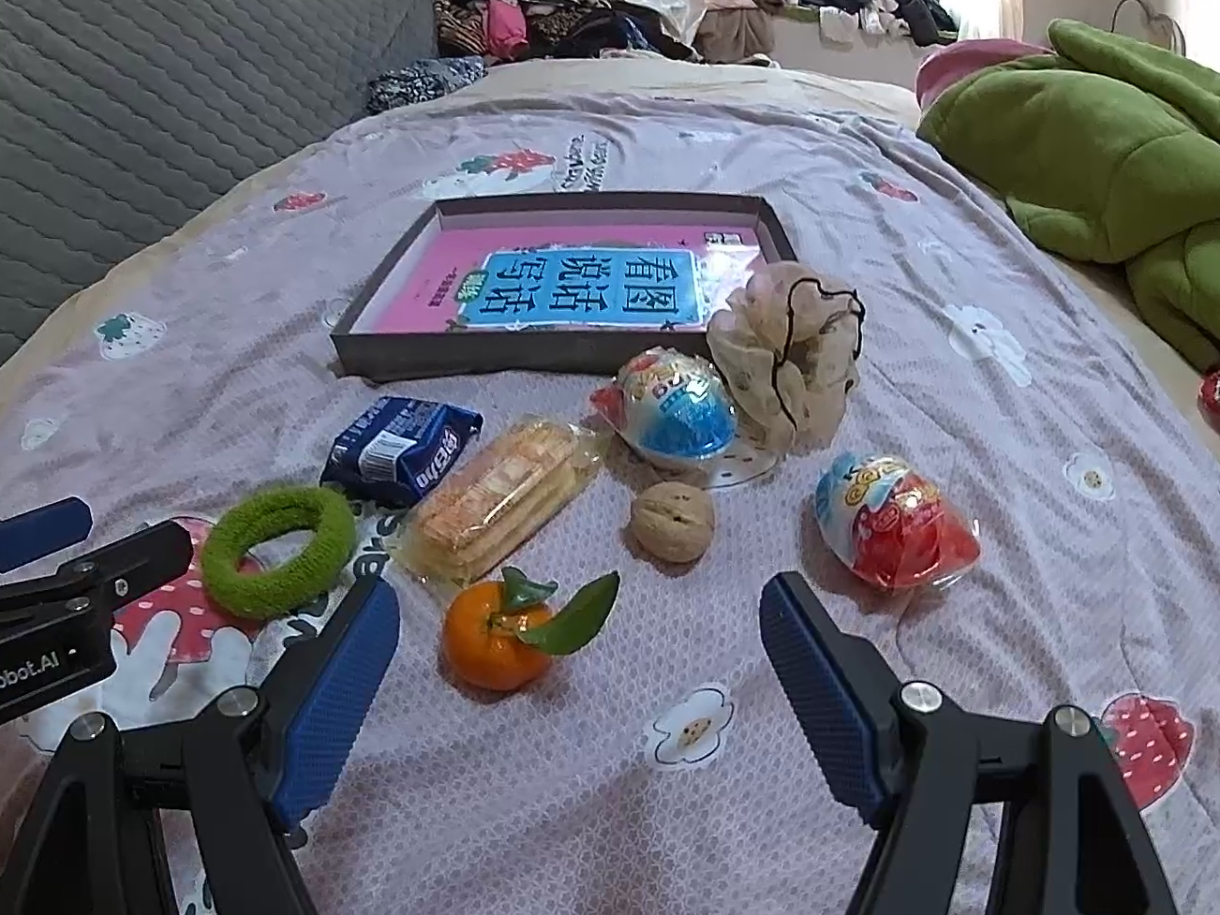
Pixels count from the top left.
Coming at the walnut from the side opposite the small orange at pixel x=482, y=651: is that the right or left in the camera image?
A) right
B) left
A
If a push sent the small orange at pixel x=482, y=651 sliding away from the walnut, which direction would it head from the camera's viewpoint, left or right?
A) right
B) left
B
